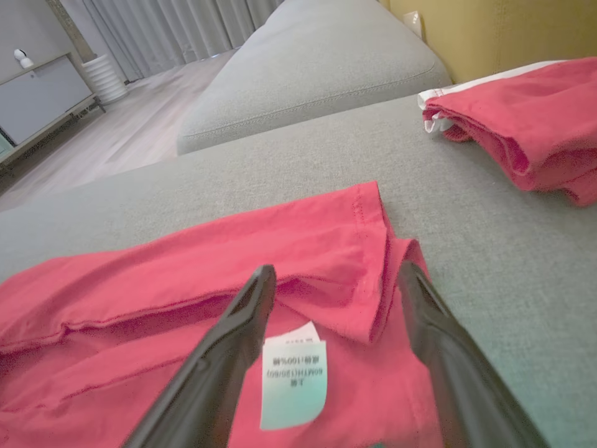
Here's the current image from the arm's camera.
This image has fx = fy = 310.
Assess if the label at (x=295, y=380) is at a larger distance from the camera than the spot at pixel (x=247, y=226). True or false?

False

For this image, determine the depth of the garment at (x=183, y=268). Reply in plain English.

190mm, roughly.

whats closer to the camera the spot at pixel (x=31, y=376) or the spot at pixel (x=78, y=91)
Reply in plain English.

The spot at pixel (x=31, y=376) is closer to the camera.

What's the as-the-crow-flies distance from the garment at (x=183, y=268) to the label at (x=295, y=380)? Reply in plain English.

Straight line: 106mm.

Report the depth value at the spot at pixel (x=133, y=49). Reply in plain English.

Looks like 3620mm.

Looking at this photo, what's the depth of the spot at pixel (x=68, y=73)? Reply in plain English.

Depth: 2619mm.

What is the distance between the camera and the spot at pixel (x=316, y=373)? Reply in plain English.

117mm.

